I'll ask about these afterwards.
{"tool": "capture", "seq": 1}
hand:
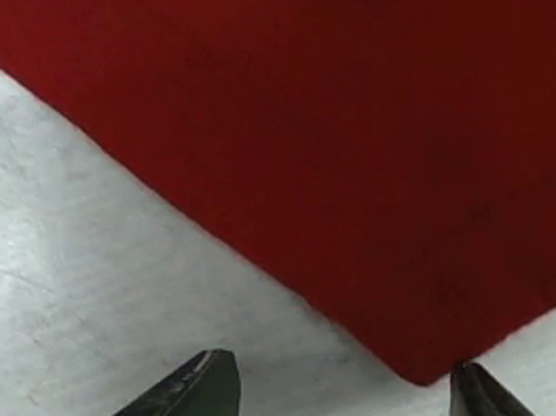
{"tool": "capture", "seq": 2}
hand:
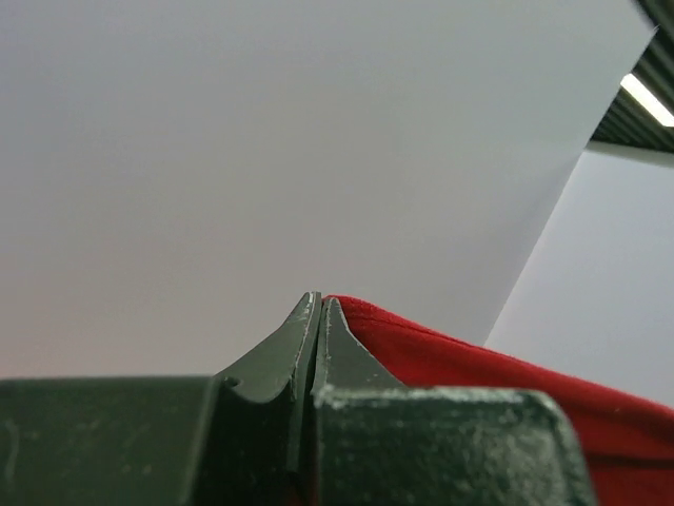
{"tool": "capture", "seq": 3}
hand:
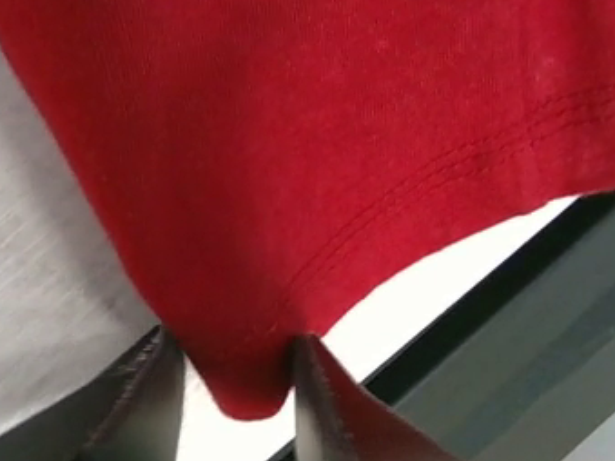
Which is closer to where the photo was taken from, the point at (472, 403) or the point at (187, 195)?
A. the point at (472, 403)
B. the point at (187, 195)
B.
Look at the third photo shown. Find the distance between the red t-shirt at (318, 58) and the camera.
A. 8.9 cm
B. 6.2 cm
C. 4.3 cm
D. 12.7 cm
D.
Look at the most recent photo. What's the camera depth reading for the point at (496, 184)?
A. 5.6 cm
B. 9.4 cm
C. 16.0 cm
C.
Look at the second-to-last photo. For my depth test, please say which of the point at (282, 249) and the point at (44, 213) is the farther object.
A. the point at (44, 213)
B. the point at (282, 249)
B.
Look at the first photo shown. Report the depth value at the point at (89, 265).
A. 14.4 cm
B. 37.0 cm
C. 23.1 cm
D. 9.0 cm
A.
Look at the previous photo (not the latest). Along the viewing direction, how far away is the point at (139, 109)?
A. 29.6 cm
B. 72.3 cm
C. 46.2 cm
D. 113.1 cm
C.
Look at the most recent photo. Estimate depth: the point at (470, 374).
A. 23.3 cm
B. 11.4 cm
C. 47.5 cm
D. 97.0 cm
A.
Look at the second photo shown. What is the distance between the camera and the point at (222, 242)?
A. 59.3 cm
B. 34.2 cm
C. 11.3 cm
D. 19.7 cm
A.
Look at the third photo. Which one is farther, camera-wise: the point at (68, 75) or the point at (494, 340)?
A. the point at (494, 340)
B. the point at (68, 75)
A.
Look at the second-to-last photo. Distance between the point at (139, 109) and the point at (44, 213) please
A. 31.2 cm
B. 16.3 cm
B.
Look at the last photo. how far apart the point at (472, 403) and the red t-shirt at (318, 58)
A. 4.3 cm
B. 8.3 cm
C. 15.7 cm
C.
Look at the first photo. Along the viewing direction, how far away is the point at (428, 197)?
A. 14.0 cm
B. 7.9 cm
A.
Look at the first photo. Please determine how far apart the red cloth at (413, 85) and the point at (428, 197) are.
2.1 cm
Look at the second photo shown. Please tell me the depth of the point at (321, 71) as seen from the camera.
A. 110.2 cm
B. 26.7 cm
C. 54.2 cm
C.
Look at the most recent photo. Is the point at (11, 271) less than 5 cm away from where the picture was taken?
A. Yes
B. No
B.
